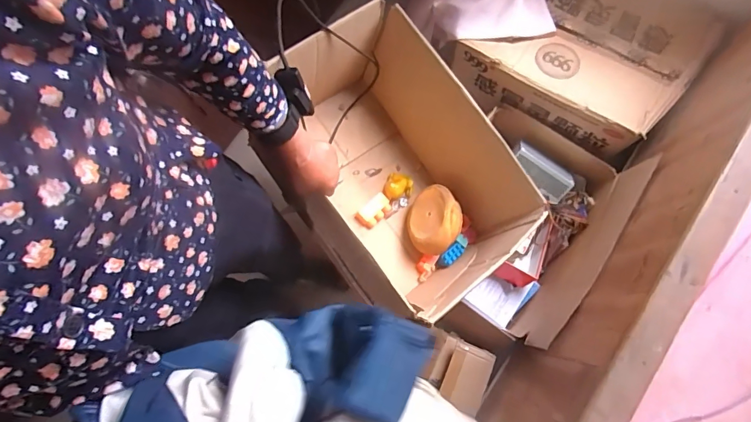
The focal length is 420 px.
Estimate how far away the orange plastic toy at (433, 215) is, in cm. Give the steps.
Edge pixels: (435, 183), (434, 255)
Physical span ≈ 15.3 cm
Span in the image = √((435 - 434)² + (255 - 183)²) = 72 px
Distance from the camera = focal length × physical span / span in the image = 420 × 15.3 / 72 = 89.2 cm
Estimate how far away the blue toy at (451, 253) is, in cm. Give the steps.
Edge pixels: (462, 244), (438, 268)
Physical span ≈ 7.2 cm
Span in the image = √((462 - 438)² + (268 - 244)²) = 34 px
Distance from the camera = focal length × physical span / span in the image = 420 × 7.2 / 34 = 88.9 cm
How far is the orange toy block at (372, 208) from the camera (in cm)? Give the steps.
Edge pixels: (360, 224), (388, 199)
Physical span ≈ 8.4 cm
Span in the image = √((388 - 360)² + (224 - 199)²) = 38 px
Distance from the camera = focal length × physical span / span in the image = 420 × 8.4 / 38 = 92.8 cm
